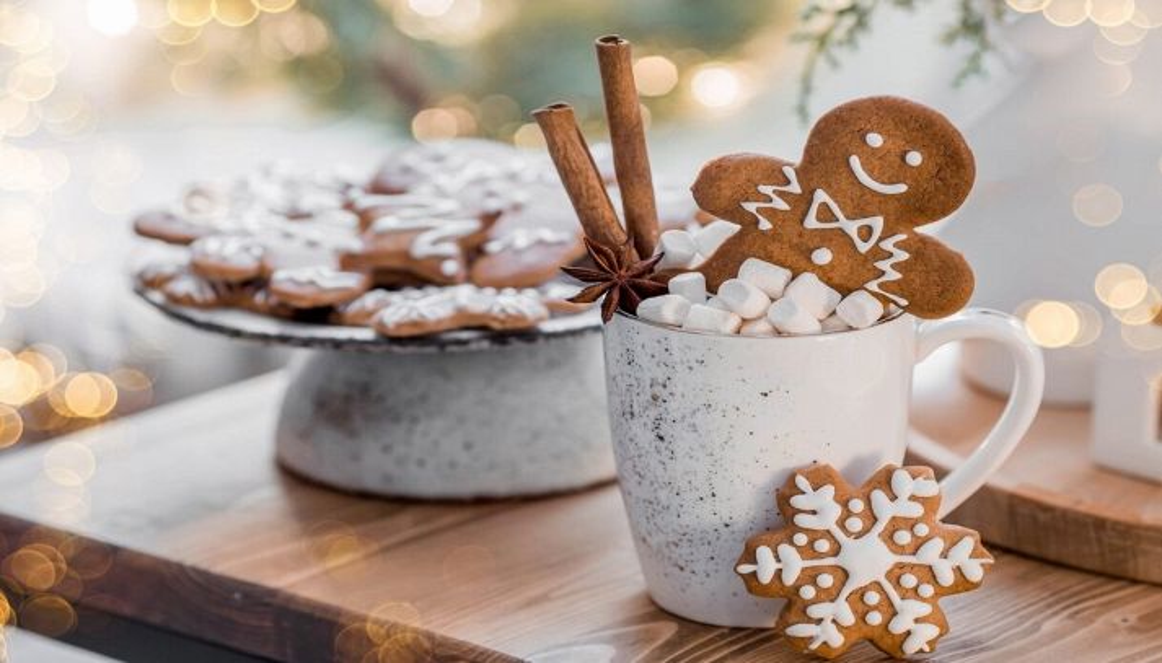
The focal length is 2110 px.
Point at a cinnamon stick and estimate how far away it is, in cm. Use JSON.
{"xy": [628, 142], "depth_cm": 64.0}
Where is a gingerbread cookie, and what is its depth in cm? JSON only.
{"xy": [853, 207], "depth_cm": 60.3}
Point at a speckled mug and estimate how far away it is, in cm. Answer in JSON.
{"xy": [771, 430], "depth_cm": 60.8}
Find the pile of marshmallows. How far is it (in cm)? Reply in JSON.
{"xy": [752, 294], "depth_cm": 60.2}
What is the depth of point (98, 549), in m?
0.724
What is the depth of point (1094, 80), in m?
0.777
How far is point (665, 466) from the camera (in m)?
0.624
